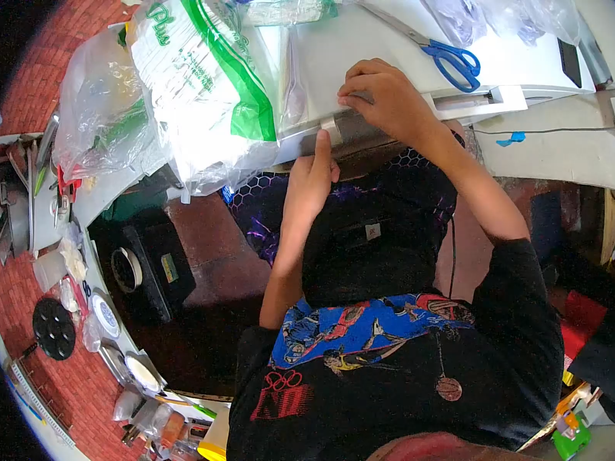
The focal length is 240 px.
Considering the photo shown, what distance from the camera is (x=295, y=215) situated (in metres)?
0.297

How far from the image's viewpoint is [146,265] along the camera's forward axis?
993 mm

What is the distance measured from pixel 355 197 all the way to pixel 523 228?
0.333 m

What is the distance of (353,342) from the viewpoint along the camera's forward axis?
246 millimetres

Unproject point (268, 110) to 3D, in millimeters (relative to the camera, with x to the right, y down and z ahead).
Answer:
(-53, -148, 265)

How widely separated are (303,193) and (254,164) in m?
0.089

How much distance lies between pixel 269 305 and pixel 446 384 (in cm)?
26.8

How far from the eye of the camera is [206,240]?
1.337 meters

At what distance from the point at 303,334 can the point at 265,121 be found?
0.282 meters

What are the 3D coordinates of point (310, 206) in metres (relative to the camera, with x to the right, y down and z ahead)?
(0.004, -0.029, 0.292)

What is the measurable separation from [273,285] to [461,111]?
0.393m

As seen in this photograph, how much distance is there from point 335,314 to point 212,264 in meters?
1.205

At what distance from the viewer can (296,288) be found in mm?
361

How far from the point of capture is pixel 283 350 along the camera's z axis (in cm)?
27.0

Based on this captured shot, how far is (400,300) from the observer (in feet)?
1.046

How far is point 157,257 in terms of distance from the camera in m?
1.053

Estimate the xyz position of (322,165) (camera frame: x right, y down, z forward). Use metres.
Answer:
(0.017, -0.081, 0.283)

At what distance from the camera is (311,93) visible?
0.283 m
